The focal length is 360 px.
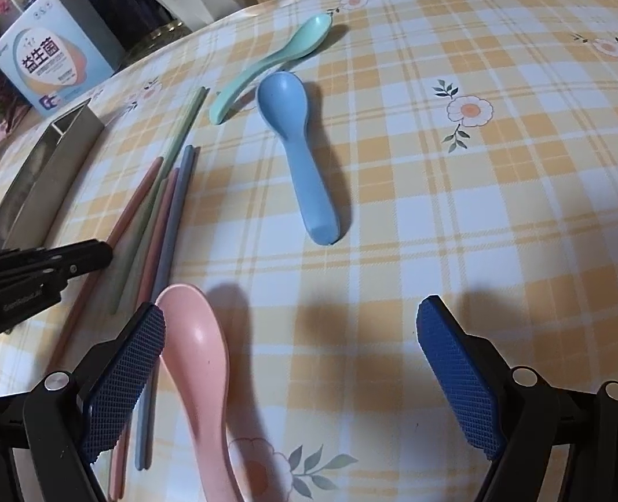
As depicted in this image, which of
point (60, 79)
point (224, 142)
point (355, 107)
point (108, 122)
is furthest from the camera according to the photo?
point (60, 79)

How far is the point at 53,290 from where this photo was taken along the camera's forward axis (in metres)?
0.15

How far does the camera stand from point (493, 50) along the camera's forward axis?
21.7 cm

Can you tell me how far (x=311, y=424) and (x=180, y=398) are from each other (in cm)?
6.1

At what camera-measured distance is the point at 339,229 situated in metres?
0.18

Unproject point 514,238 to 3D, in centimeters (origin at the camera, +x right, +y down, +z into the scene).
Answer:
(9.6, -0.3, 14.8)

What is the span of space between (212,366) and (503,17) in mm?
350

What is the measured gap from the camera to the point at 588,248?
131mm

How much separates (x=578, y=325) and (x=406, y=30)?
269 mm

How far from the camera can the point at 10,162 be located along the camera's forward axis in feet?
1.64

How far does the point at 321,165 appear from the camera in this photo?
21.2 cm

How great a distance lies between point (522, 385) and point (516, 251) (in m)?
0.09

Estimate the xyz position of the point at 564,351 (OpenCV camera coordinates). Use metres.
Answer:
(0.105, 0.044, 0.116)

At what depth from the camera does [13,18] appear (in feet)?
1.59

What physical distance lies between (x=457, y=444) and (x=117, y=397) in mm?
119

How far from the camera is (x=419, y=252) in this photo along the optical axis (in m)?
0.16

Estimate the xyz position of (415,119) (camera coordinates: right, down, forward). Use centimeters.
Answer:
(6.8, -8.0, 20.6)

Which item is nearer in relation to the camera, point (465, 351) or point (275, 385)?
point (465, 351)

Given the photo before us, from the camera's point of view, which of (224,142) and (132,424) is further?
(224,142)

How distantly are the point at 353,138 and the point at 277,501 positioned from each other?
202 millimetres

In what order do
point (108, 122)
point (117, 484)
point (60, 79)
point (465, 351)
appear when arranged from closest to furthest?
point (465, 351)
point (117, 484)
point (108, 122)
point (60, 79)

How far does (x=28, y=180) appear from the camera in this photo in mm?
333
